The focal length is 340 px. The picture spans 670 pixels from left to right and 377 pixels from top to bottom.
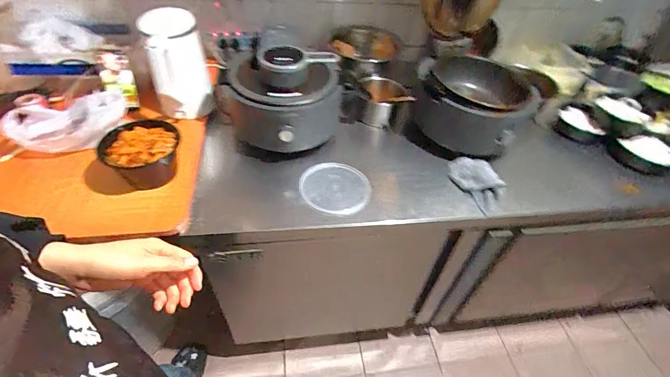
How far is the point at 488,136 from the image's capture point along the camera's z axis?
0.907 metres

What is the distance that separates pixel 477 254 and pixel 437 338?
645 millimetres

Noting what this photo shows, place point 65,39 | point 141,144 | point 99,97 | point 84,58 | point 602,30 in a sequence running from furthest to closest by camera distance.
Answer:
point 602,30 > point 65,39 > point 84,58 > point 99,97 > point 141,144

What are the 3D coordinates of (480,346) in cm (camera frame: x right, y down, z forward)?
(61.2, 66.2, 140.9)

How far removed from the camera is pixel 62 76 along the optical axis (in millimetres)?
945

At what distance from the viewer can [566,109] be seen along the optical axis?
3.755ft

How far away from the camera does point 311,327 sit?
1.165 metres

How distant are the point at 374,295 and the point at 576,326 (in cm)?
113.0

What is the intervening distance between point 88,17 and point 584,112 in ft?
5.563

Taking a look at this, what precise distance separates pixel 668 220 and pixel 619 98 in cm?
41.4

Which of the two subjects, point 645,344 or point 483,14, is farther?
point 645,344

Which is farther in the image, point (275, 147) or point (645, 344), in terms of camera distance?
point (645, 344)

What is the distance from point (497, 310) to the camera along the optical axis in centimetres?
139.6

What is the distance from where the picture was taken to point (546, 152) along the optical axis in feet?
3.217

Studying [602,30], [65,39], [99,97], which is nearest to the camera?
[99,97]

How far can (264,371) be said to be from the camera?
131.9 centimetres

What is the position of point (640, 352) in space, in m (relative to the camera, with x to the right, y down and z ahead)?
(1.356, 0.724, 1.488)

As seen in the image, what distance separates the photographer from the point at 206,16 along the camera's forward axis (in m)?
1.127

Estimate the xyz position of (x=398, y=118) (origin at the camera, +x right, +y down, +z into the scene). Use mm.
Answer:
(193, -212, 1020)

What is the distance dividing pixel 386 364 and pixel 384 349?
0.053 meters

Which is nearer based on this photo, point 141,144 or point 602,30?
point 141,144

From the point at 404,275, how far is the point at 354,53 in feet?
2.506

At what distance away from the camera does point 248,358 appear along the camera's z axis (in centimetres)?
134.7
